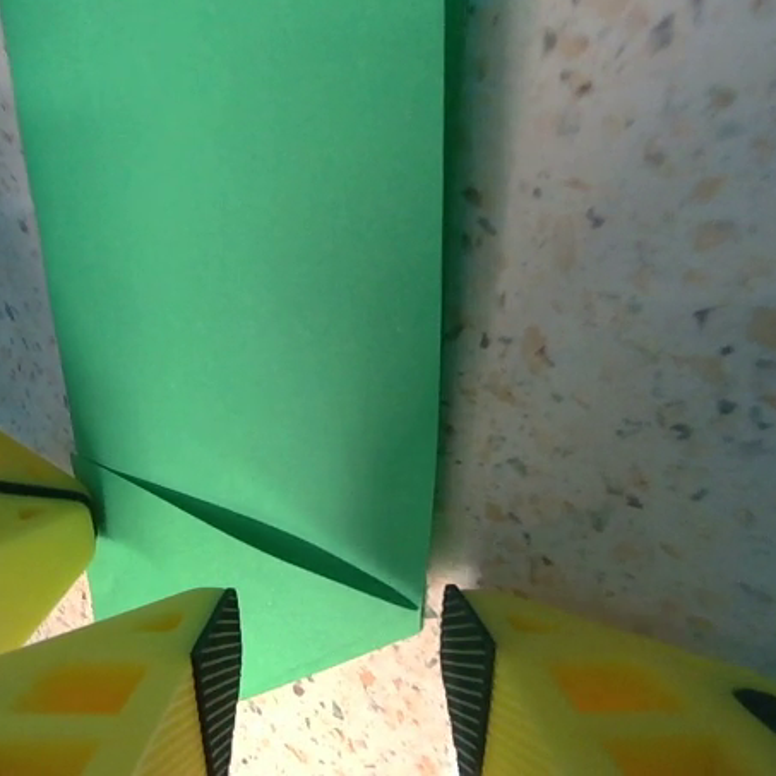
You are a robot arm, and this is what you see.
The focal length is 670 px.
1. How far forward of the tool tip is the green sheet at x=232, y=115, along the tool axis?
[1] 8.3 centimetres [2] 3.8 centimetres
2
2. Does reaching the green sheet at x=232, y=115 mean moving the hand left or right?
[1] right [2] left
2
